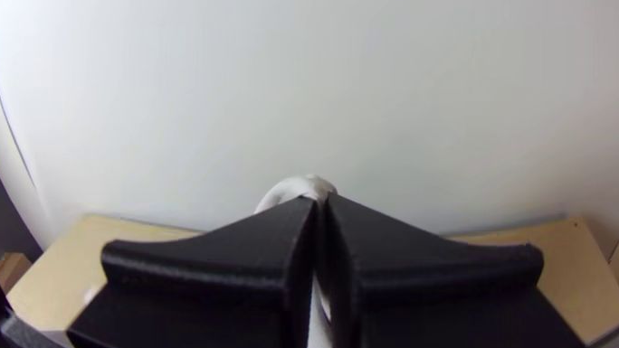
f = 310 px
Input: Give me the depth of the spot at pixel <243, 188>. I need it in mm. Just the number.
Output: 568
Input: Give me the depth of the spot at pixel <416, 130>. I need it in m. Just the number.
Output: 0.442
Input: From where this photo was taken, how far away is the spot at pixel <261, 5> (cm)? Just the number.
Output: 38.5
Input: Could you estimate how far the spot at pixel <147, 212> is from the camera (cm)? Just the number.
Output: 67.8
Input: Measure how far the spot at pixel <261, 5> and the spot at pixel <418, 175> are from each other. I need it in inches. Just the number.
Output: 14.0
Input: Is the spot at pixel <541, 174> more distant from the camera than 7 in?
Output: Yep.
